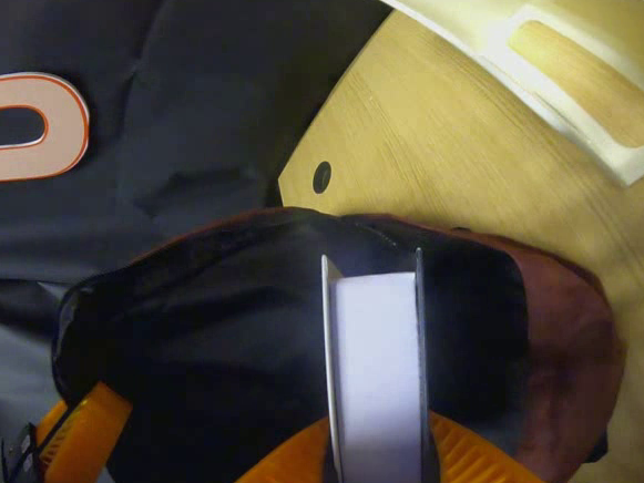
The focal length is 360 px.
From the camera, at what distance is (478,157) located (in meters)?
0.301

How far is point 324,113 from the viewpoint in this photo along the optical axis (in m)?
0.579

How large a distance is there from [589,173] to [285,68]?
0.434m

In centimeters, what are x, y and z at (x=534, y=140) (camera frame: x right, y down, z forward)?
(17.2, -10.0, 24.8)

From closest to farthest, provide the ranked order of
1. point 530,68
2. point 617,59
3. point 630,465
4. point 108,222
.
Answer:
point 630,465 → point 617,59 → point 530,68 → point 108,222

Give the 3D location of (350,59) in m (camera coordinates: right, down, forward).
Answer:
(0.036, -0.336, 0.511)

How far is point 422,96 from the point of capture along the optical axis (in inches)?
14.79

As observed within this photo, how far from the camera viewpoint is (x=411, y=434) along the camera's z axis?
98 millimetres

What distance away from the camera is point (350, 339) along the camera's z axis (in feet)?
0.365

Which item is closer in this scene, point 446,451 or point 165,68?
point 446,451

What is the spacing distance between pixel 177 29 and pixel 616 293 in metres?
0.535

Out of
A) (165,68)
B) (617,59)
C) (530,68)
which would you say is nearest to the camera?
(617,59)

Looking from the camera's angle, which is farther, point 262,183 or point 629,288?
point 262,183

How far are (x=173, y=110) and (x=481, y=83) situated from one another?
16.00 inches

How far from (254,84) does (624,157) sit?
0.469 meters

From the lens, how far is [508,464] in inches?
3.00

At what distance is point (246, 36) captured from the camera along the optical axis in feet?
1.295

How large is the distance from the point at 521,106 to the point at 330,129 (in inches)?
13.40

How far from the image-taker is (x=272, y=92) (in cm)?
50.2

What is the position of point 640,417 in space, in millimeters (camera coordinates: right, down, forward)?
(210, 131, 139)

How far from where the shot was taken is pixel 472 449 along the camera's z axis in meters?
0.090

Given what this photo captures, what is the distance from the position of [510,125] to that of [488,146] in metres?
0.032

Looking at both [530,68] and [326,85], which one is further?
[326,85]
